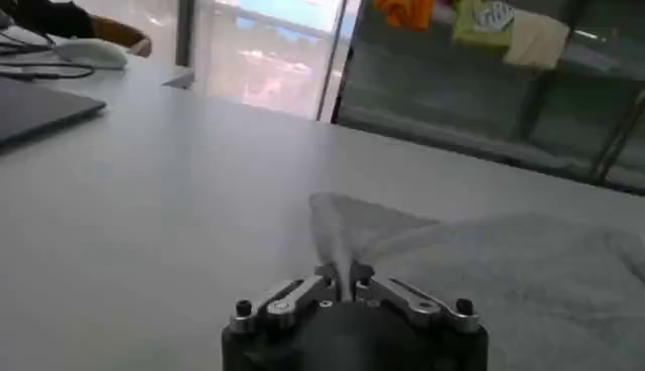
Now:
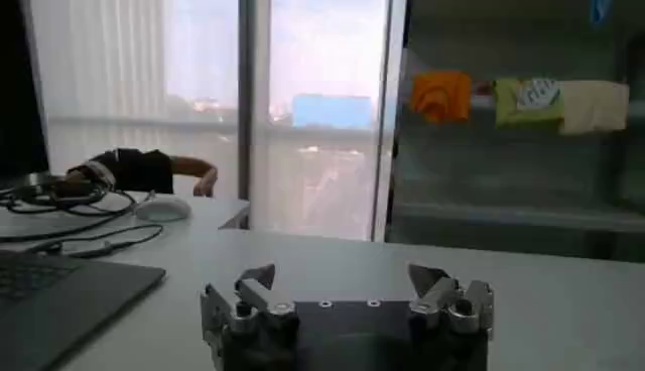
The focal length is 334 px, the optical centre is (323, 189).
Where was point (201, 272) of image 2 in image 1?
[144, 115]
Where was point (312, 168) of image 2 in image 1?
[260, 60]
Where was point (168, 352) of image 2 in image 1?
[116, 166]
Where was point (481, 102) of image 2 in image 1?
[442, 15]
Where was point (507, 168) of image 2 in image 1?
[448, 93]
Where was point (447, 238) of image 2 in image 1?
hidden
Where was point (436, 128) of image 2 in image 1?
[393, 38]
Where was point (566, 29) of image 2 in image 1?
out of view
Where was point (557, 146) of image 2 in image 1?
[495, 79]
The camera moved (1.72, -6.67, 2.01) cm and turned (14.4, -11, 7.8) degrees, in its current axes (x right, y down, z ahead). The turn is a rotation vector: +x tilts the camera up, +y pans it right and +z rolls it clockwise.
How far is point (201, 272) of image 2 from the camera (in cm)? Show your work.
Match in image 1: (144, 115)
Lens distortion: small
Corrected for the turn = (144, 115) rotated by (-14.4, 11, -7.8) degrees = (220, 221)
Shift in y = 221 - 272 = -51 px
Pixels from centre = 221 - 189 = 32 px
Depth = (focal length · move down - pixels from centre · move ahead) / shift = (334 · (-6.67) - 32 · 2.01) / (-51) = (-2227.78 - 64.32) / (-51) = -2292.1 / (-51) = 44.9 cm
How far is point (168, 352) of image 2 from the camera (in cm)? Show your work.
Match in image 1: (116, 166)
Lens distortion: small
Corrected for the turn = (116, 166) rotated by (-14.4, 11, -7.8) degrees = (197, 271)
Shift in y = 271 - 352 = -81 px
Pixels from centre = 271 - 189 = 82 px
Depth = (focal length · move down - pixels from centre · move ahead) / shift = (334 · (-6.67) - 82 · 2.01) / (-81) = (-2227.78 - 164.82) / (-81) = -2392.6 / (-81) = 29.5 cm
